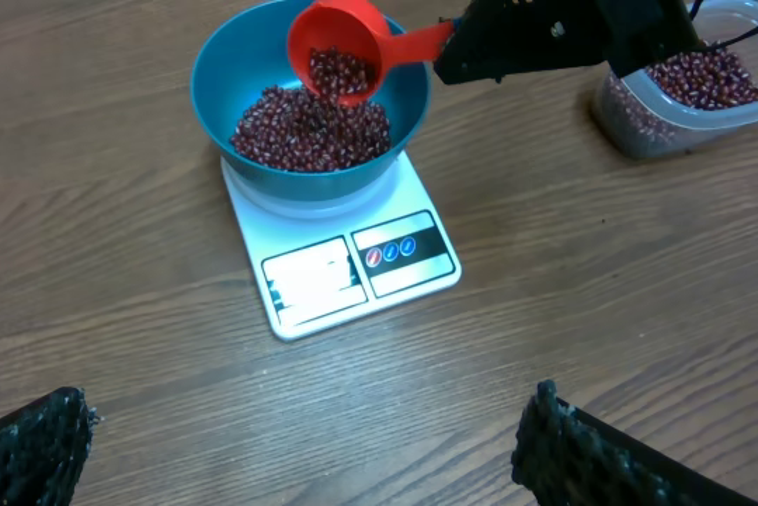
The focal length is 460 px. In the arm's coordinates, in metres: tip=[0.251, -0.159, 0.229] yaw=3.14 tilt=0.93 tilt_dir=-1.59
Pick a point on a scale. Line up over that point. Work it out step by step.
Scale: at (337, 267)
Where the gripper would land: (301, 463)
Gap right in the image ≈ 0.026 m
Gap up in the image ≈ 0.135 m
Image right, in the arm's axes = (cos(yaw), sin(yaw)) = (cos(3.14), sin(3.14)) = (-1.000, 0.002)
Image up, in the arm's axes = (-sin(yaw), cos(yaw)) = (-0.002, -1.000)
Move = gap right × image right + gap up × image up = 0.026 × (-1.000, 0.002) + 0.135 × (-0.002, -1.000) = (-0.026, -0.135) m
Target = tip + move = (0.251, -0.159) + (-0.026, -0.135) = (0.225, -0.294) m
Distance to move = √((-0.026)² + (-0.135)²) = 0.137 m
Lined up to begin with (within 0.02 m)? 0.137 ≥ 0.02, so no
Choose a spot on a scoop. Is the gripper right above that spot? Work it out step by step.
Scoop: at (341, 44)
Where the gripper would land: (301, 463)
Gap right in the image ≈ 0.021 m
Gap up in the image ≈ 0.225 m
Image right, in the arm's axes = (cos(yaw), sin(yaw)) = (cos(3.14), sin(3.14)) = (-1.000, 0.002)
Image up, in the arm's axes = (-sin(yaw), cos(yaw)) = (-0.002, -1.000)
Move = gap right × image right + gap up × image up = 0.021 × (-1.000, 0.002) + 0.225 × (-0.002, -1.000) = (-0.021, -0.225) m
Target = tip + move = (0.251, -0.159) + (-0.021, -0.225) = (0.230, -0.384) m
Distance to move = √((-0.021)² + (-0.225)²) = 0.226 m
Lined up (within 0.02 m)? 0.226 ≥ 0.02, so no
